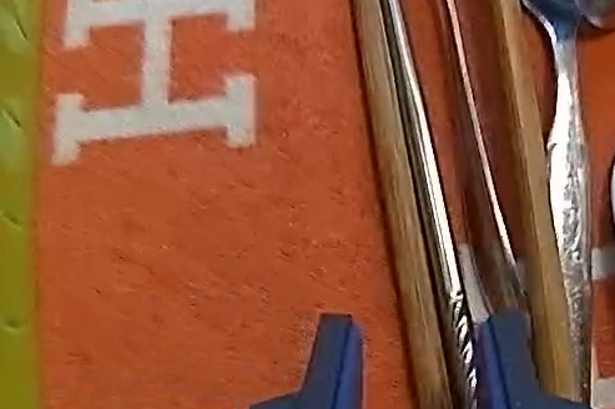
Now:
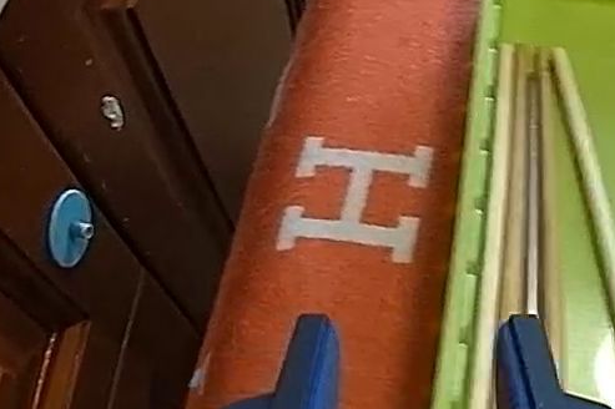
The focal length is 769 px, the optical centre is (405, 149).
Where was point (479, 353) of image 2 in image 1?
out of view
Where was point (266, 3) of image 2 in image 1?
out of view
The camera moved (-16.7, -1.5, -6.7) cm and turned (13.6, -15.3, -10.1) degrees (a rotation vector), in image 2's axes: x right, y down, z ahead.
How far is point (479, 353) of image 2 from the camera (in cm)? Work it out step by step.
In image 1: out of view, so can't triangulate
Estimated depth: about 22.1 cm
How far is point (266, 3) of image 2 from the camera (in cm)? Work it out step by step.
In image 1: out of view, so can't triangulate
Estimated depth: about 61.8 cm
